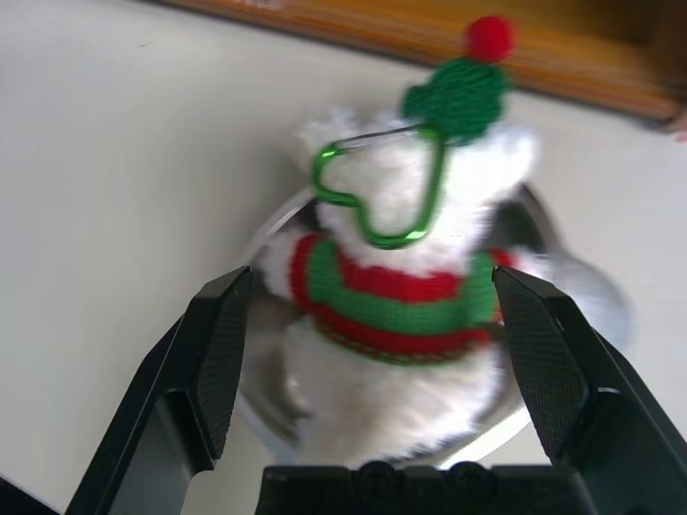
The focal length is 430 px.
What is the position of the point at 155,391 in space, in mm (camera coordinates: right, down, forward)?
(-29, 21, 66)

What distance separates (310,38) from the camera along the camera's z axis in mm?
262

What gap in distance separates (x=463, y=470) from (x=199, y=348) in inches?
1.83

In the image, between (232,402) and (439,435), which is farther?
(439,435)

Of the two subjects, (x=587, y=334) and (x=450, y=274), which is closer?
(x=587, y=334)

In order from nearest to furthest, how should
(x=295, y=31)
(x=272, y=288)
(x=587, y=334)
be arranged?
(x=587, y=334) < (x=272, y=288) < (x=295, y=31)

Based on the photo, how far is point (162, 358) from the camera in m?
0.07

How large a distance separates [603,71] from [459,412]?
0.625ft

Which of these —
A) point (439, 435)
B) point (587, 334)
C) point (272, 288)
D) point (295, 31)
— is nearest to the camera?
point (587, 334)

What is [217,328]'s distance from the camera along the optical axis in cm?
7.9

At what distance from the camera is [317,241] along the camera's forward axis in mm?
160

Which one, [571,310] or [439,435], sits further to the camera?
[439,435]

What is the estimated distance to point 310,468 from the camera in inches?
2.40

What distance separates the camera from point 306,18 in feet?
0.84

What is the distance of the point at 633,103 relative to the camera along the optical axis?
211 mm

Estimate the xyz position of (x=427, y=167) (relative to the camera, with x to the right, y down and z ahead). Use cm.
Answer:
(2.9, -2.9, 13.6)

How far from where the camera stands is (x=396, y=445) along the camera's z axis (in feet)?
0.44

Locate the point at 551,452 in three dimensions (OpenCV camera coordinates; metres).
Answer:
(0.039, 0.036, 0.076)

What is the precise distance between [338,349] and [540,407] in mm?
79

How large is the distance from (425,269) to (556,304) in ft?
0.20

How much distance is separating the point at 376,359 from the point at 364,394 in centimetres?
1.2

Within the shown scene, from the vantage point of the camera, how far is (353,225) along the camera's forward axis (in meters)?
0.15

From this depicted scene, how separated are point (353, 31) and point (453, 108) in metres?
0.14
